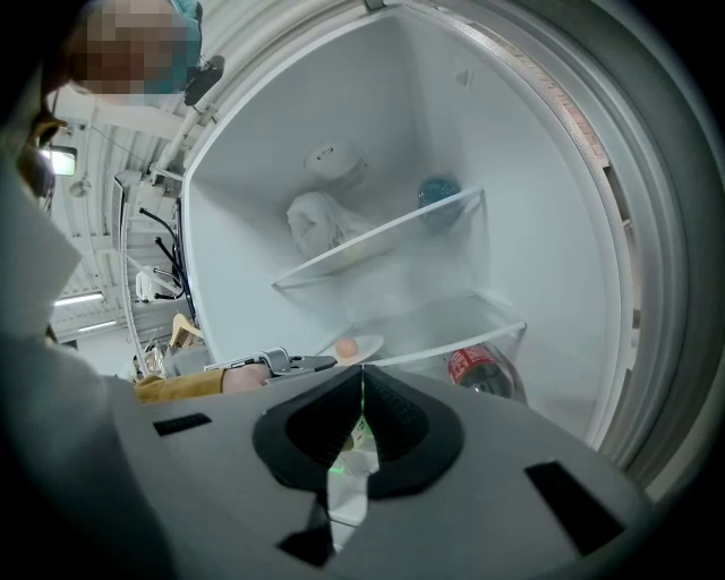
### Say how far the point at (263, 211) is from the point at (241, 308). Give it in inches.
Looks like 9.6 in.

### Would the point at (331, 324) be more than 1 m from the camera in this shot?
No

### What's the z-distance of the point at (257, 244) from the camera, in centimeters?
32.7 cm from the camera.

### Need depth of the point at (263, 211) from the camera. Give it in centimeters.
35.9 cm.

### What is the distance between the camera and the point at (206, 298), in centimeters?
Looks like 20.4 cm.

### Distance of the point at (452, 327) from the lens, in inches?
It's roughly 16.7 in from the lens.

